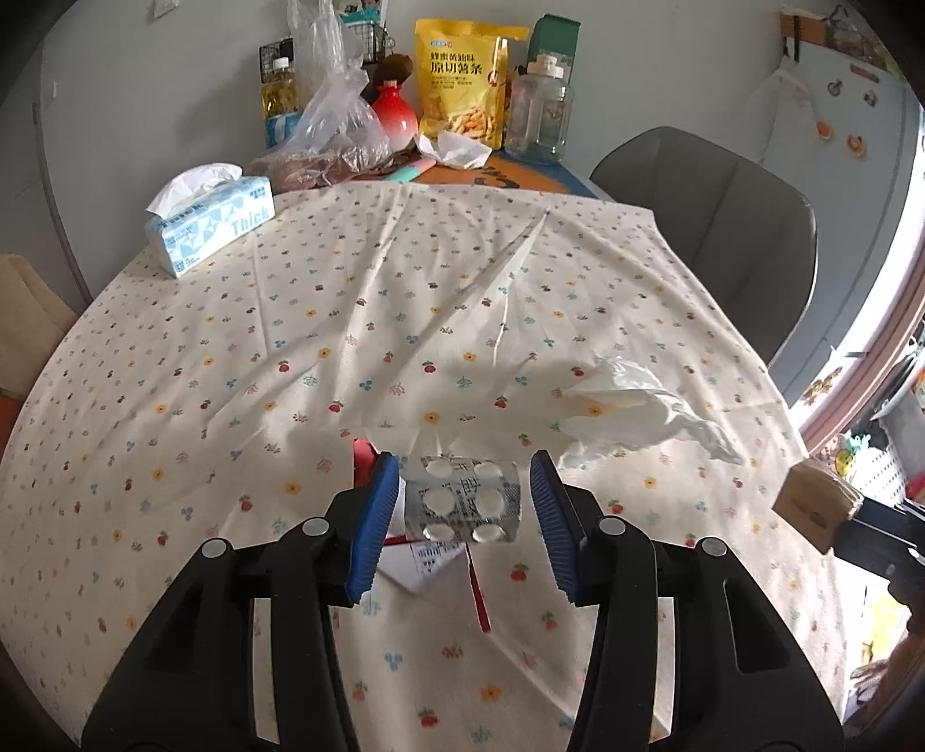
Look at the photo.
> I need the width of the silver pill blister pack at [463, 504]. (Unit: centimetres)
3.7cm
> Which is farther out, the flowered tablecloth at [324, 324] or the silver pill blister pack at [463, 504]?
the flowered tablecloth
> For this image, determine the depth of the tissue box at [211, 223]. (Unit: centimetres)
26.9cm
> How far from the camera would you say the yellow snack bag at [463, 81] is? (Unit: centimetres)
48.2cm
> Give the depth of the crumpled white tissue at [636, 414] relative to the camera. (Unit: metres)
0.145m
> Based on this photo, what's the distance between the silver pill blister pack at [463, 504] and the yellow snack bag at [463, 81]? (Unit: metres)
0.672m
